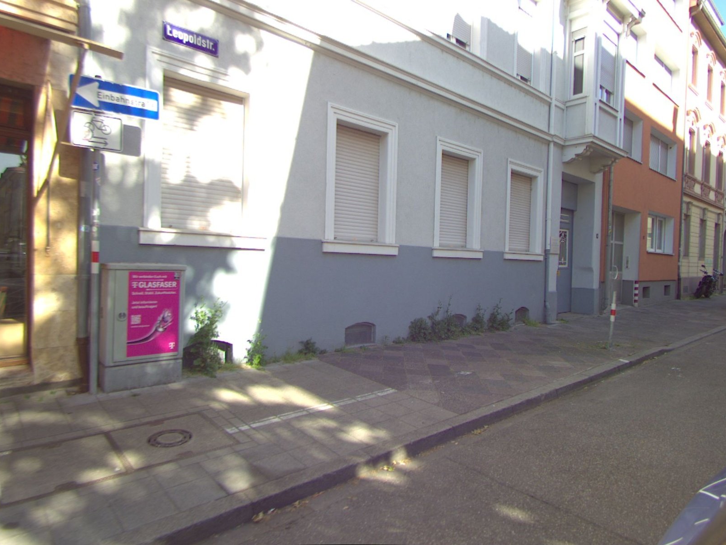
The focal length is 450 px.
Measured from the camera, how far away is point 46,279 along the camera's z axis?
4262mm

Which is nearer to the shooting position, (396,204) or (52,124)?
(52,124)

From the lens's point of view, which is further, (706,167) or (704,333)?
(706,167)

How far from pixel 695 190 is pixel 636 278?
707cm

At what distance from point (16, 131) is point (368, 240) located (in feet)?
14.7

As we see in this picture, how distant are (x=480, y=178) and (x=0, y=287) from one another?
7.77 meters

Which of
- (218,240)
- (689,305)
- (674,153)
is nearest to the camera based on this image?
(218,240)

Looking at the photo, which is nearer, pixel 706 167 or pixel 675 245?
pixel 675 245

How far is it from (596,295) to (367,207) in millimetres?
8716

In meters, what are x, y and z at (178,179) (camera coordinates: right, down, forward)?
(-2.17, -1.06, 5.23)

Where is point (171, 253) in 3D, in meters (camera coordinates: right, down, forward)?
(-2.17, -0.20, 5.03)

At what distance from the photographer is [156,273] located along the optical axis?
4615 mm

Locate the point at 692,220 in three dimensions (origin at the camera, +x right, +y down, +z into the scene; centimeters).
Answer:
(1414, -218, 1971)

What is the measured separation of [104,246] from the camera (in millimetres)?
4538

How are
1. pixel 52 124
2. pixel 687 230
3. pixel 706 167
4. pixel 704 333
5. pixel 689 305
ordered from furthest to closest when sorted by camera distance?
pixel 706 167 → pixel 687 230 → pixel 689 305 → pixel 704 333 → pixel 52 124

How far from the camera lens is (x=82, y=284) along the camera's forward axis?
4402 mm

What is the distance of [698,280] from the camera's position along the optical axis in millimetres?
20123

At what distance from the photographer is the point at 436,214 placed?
8141 millimetres

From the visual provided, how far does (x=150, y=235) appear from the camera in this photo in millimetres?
4846

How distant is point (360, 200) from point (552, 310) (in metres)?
6.23

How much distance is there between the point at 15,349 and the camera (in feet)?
14.5

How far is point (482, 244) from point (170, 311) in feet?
20.6

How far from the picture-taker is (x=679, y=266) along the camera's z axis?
17.9 m
